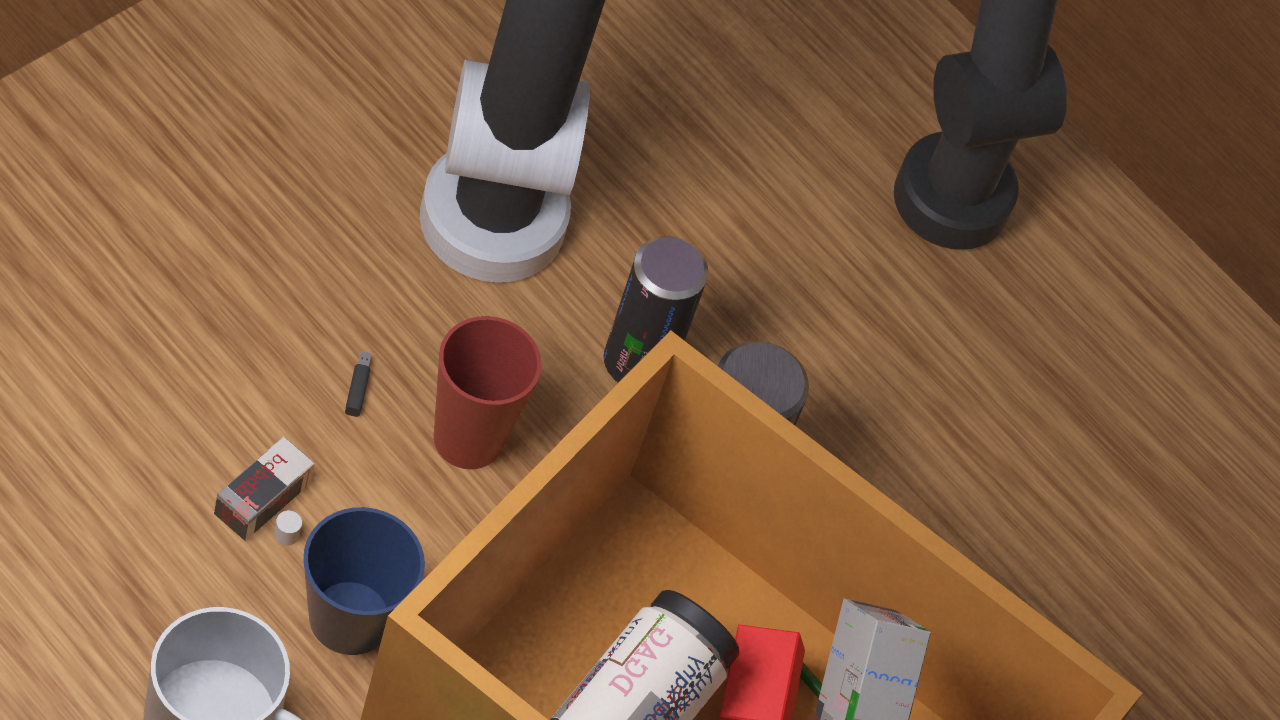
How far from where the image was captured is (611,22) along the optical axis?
2757 millimetres

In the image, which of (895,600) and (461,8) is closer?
(895,600)

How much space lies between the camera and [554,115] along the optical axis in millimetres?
2458

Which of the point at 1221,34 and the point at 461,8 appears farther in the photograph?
the point at 1221,34

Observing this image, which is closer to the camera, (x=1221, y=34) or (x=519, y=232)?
(x=519, y=232)

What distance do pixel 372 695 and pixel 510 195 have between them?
0.41m

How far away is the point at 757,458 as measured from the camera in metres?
2.42

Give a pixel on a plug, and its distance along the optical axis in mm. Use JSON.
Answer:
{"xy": [358, 385], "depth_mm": 2530}

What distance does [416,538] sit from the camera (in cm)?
239.1

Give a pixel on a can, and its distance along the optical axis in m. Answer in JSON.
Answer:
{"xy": [655, 301], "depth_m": 2.480}

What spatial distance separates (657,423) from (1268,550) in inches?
18.96

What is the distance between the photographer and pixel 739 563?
8.271 feet

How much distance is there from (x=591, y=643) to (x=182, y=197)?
18.03 inches

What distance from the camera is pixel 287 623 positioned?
2.43 meters

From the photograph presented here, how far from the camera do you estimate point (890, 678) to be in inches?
88.97

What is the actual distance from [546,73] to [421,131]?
0.974ft

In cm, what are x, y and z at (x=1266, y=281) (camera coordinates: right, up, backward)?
(63.0, 7.9, -356.2)

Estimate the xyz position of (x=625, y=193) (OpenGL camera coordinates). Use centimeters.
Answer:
(-1.1, 12.6, -267.4)

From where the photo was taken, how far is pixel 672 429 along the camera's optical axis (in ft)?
8.09
